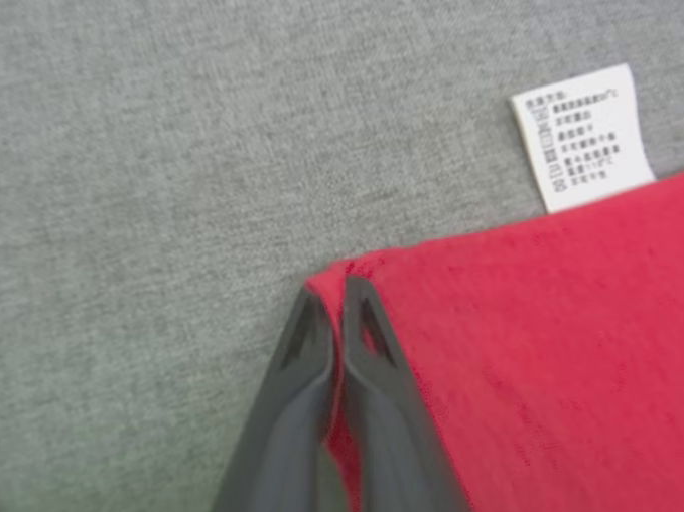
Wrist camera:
Tell me the distance between point column 271, row 402 and point column 162, row 235. Use cm. Just the number.

4.3

Estimate depth: point column 411, row 287. Use cm. Just the number.

9.8

What's the depth to point column 294, row 476 in cm? Just the number.

6.5

